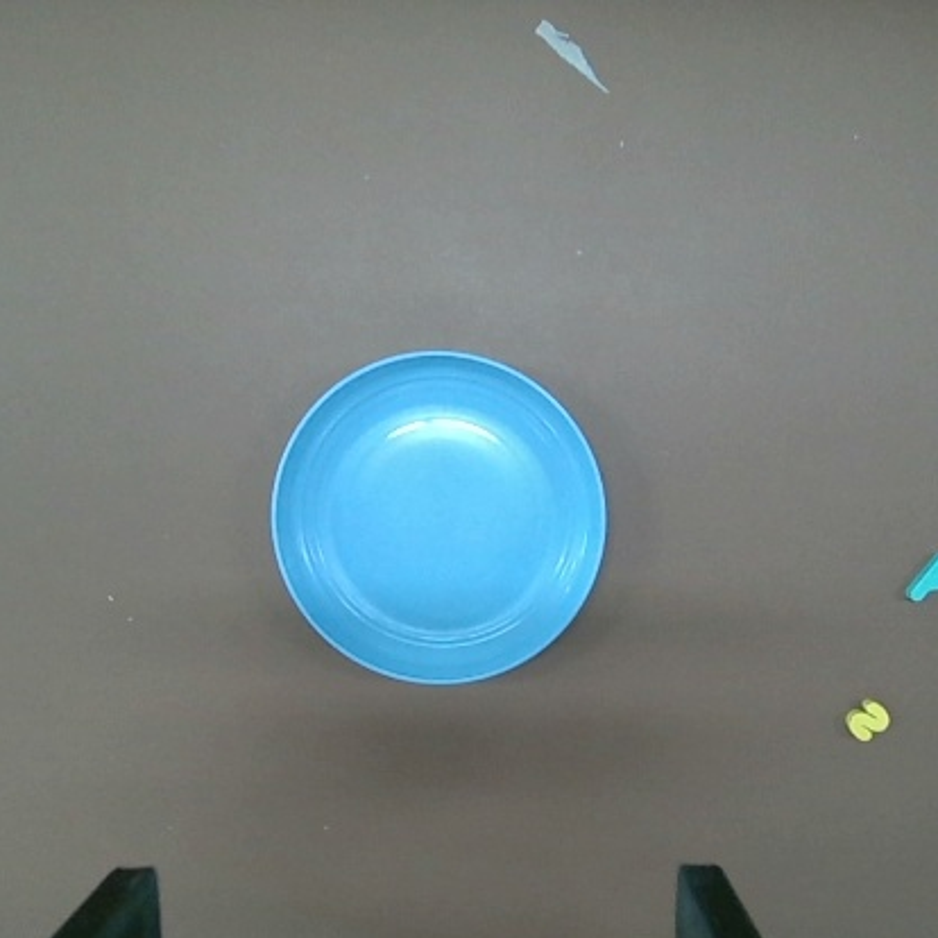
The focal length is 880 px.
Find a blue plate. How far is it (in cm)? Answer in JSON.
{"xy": [436, 492], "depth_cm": 53.7}
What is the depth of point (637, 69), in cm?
50.5
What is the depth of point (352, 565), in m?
0.542
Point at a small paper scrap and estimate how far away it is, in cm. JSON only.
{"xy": [563, 44], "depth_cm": 50.4}
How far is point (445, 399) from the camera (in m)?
0.526
